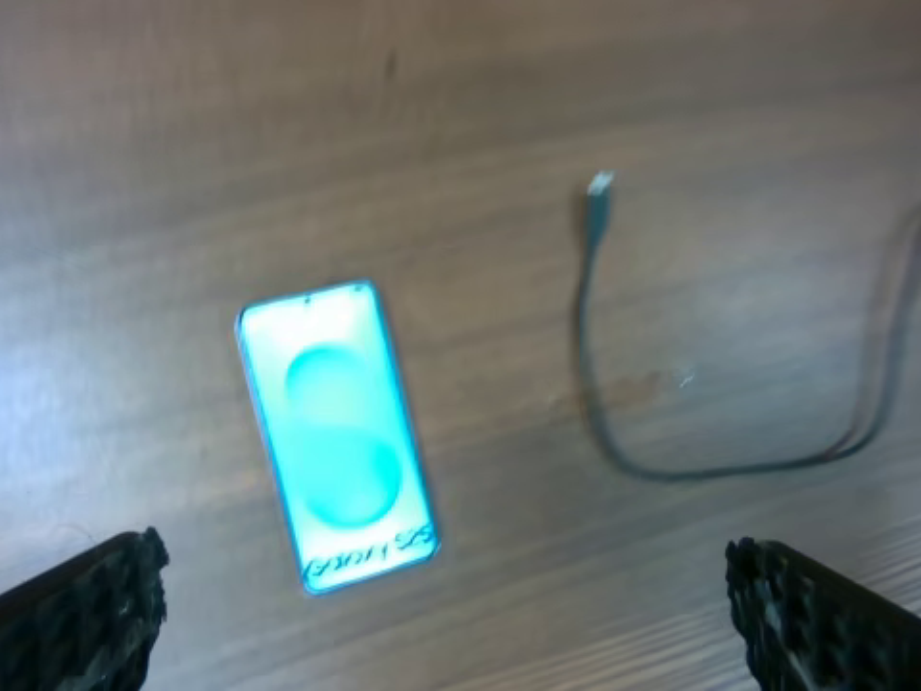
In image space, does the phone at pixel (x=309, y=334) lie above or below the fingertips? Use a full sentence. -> The phone at pixel (x=309, y=334) appears above the fingertips in the image.
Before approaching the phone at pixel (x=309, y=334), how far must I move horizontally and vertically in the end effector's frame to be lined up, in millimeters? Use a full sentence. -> Aligning the claw with the phone at pixel (x=309, y=334) in the gripper's frame takes 73 mm left and 59 mm down.
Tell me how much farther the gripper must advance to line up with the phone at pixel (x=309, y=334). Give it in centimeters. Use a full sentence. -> The phone at pixel (x=309, y=334) lies ahead of the gripper tips, along the gripper axis, by 21.0 cm.
